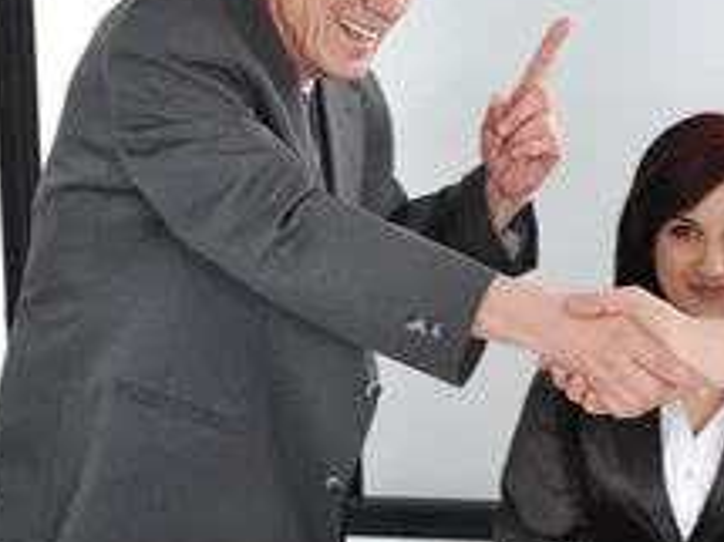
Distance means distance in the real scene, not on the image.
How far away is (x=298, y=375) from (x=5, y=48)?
1740 mm

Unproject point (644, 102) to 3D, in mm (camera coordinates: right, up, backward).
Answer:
(505, 300, -3573)

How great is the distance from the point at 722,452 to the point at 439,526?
113 centimetres

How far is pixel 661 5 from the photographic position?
3548 mm

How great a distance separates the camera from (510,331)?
2.35 meters

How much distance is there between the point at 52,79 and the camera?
4058 millimetres

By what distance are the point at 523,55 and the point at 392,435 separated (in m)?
0.77

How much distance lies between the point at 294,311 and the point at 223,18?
1.20ft

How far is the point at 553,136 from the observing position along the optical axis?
8.91ft

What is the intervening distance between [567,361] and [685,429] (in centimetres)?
42

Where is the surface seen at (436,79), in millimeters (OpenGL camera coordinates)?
(136, 349, -3663)

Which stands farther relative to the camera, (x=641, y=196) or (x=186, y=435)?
(x=641, y=196)

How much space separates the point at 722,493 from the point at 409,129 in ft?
3.97

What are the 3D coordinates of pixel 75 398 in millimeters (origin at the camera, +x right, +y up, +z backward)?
(-353, -158, -2467)

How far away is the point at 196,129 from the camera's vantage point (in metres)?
2.35

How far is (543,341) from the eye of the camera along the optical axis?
239 centimetres

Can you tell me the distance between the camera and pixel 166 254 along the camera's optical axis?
2437mm

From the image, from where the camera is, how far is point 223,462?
244 cm

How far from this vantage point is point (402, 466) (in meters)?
3.82
